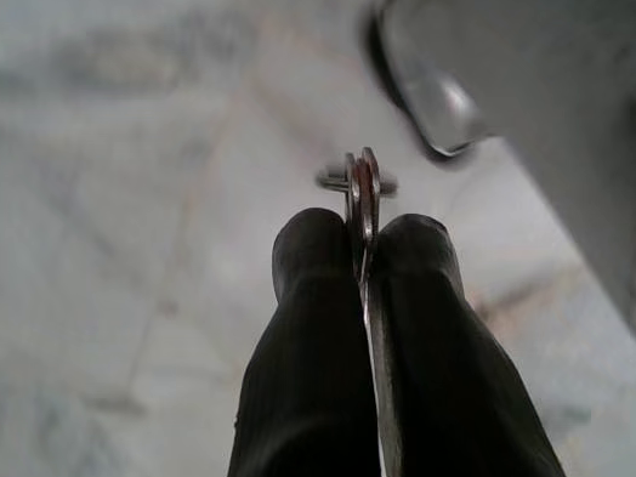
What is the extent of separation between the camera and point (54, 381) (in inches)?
33.20

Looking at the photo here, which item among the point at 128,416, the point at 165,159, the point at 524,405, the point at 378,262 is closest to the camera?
the point at 524,405

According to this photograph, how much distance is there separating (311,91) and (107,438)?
2.359ft

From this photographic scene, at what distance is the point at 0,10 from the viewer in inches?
22.11

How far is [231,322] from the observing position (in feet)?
2.355

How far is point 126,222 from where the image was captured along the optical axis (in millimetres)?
680

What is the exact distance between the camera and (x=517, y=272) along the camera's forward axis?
0.641 m

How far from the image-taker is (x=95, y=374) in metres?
0.824

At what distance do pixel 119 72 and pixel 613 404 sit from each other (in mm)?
849

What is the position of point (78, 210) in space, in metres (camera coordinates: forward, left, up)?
(0.681, 0.333, 0.039)

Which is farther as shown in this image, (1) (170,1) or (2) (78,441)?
(2) (78,441)

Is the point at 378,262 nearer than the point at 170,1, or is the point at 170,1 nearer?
the point at 378,262

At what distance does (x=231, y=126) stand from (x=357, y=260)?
0.533m

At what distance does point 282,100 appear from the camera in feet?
1.874

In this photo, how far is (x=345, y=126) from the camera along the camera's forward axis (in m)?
0.572

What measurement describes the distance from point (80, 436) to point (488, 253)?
77.2 cm

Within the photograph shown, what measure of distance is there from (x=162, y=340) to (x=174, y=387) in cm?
11.0

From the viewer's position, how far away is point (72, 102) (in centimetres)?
60.3

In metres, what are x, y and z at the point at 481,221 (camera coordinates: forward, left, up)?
(0.612, -0.207, 0.021)

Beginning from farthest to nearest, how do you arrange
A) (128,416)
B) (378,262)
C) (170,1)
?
(128,416)
(170,1)
(378,262)

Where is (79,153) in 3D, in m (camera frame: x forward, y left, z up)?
(0.634, 0.310, 0.111)

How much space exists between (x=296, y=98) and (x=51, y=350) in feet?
1.961

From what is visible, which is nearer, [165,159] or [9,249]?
[165,159]
